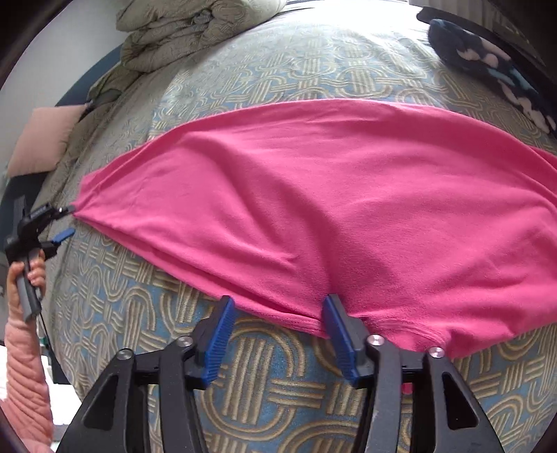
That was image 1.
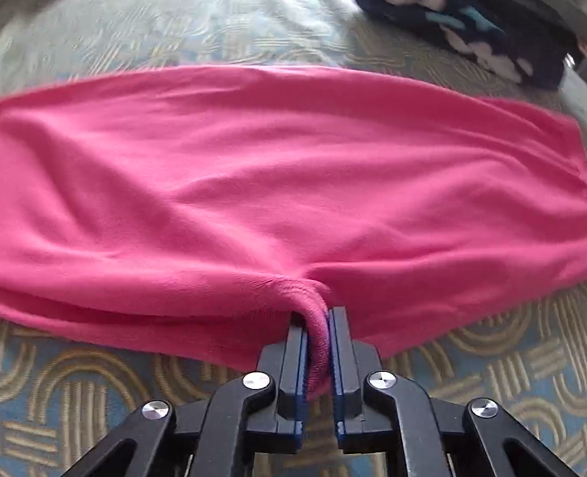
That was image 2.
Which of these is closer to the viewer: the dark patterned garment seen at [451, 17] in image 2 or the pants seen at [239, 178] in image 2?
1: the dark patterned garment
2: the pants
2
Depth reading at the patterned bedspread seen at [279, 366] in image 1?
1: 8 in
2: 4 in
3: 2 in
2
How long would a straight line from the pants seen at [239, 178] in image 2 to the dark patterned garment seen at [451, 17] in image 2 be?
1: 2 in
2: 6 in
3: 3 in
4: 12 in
4
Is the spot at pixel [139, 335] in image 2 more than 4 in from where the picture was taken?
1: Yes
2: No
1
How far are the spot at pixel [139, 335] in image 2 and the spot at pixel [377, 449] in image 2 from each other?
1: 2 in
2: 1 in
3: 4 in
3
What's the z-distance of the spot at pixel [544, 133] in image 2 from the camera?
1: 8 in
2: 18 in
1
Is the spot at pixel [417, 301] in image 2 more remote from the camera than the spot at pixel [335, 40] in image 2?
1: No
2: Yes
1
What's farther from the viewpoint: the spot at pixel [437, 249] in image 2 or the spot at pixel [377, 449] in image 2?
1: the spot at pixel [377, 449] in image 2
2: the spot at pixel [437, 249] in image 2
2
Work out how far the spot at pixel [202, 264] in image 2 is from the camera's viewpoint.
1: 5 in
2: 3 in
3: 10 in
1
